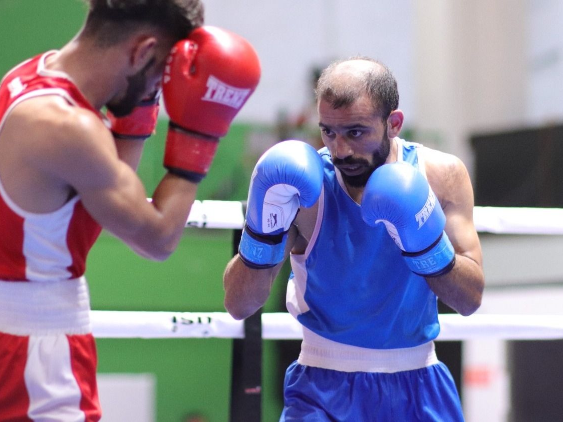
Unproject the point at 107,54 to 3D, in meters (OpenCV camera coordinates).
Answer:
(-0.30, -0.28, 3.24)

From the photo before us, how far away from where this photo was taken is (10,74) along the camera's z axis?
10.9 ft

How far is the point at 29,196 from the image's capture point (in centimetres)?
307

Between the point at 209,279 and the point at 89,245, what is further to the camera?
the point at 209,279

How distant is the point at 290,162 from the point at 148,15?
2.24ft

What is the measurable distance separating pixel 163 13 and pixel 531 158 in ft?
34.6

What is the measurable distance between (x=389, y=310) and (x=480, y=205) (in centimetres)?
1039

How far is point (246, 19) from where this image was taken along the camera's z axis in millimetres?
17872

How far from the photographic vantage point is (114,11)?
3.20m

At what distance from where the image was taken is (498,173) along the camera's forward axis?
46.2 feet

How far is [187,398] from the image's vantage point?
14.6 meters

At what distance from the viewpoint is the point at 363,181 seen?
13.7ft

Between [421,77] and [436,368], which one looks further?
[421,77]

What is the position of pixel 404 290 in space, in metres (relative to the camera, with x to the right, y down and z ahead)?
(0.27, 0.18, 4.12)

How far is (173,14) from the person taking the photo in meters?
3.27

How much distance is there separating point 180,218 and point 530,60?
15.0m

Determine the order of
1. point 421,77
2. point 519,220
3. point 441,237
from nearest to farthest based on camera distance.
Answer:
point 441,237 < point 519,220 < point 421,77

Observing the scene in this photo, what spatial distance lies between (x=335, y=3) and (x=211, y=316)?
548 inches

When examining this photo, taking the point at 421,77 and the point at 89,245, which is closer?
the point at 89,245

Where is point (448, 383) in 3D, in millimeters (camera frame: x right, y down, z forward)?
(377, 392, 4184)

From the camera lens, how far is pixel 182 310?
13.9 metres

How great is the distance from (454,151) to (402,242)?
1377 centimetres

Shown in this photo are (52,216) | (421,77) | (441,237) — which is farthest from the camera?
(421,77)
